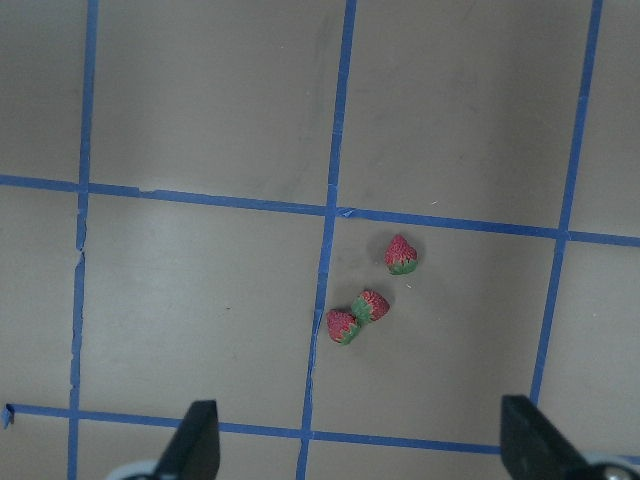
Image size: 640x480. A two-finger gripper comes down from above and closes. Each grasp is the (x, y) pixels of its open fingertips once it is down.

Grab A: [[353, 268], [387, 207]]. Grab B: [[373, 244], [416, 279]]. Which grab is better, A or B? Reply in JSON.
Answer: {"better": "B", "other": "misses"}

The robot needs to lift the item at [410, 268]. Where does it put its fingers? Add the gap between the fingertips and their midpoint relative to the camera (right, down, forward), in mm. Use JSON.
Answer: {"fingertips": [[375, 250], [423, 259]], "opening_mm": 49, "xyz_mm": [78, 13, 463]}

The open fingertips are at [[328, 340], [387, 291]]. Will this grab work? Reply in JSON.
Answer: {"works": true}

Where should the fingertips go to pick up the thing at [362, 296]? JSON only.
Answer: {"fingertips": [[341, 295], [370, 332]]}

